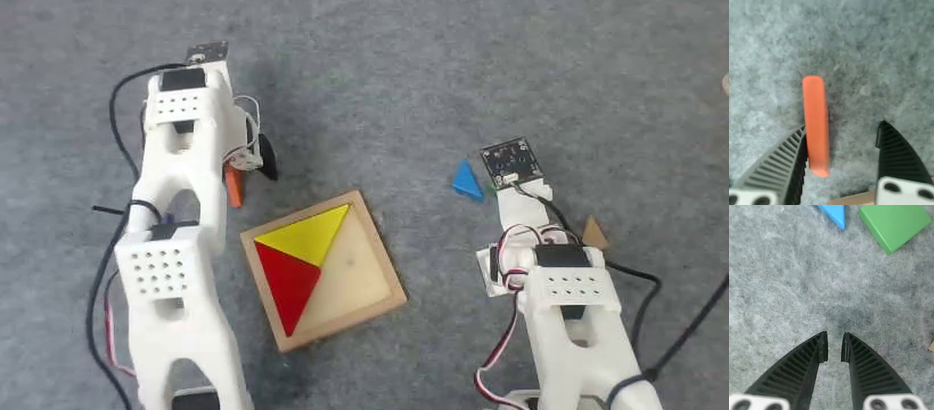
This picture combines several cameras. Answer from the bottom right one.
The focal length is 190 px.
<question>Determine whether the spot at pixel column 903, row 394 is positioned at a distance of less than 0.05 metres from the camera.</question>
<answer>no</answer>
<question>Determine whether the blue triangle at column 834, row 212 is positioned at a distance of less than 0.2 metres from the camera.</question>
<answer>yes</answer>
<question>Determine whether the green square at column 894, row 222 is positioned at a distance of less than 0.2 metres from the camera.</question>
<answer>yes</answer>
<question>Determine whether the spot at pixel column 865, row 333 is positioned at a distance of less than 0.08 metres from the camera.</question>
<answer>no</answer>
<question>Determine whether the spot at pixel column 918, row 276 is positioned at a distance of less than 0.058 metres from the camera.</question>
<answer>no</answer>
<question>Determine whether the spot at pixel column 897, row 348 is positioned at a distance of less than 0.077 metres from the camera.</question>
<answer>no</answer>
